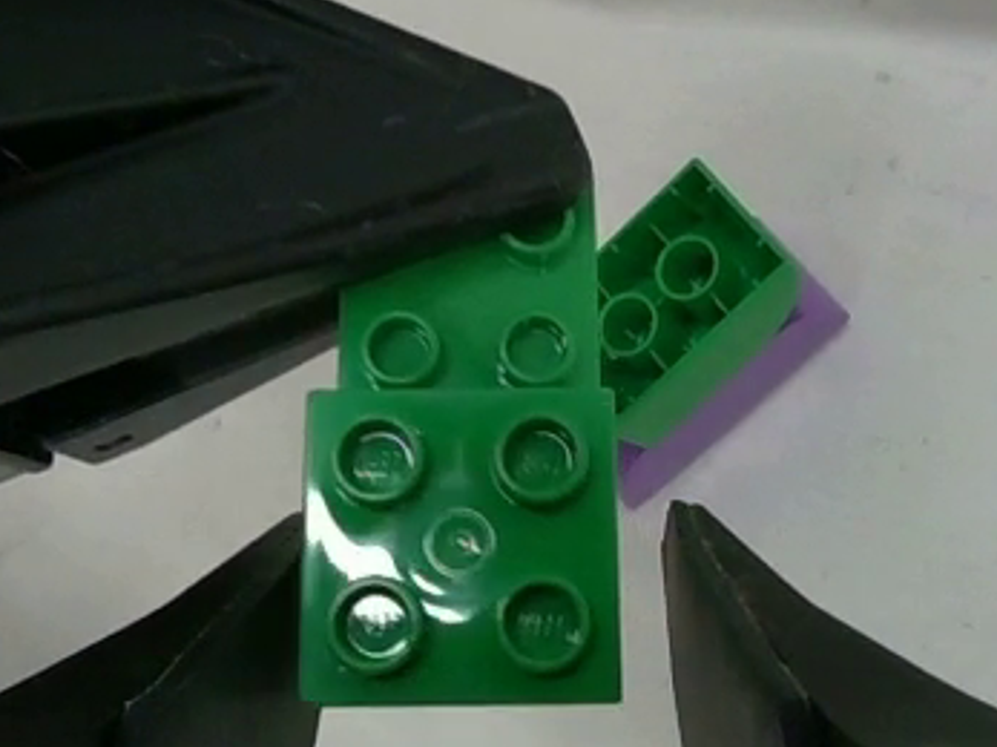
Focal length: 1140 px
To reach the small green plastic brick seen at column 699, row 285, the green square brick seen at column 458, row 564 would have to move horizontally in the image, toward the right.
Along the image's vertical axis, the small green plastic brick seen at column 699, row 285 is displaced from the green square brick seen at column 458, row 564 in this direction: up.
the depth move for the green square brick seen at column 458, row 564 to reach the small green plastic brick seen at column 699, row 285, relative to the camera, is farther
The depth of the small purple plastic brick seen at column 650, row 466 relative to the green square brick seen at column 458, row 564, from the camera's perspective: farther.
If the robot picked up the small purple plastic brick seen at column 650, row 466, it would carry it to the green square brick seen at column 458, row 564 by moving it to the left in the frame.
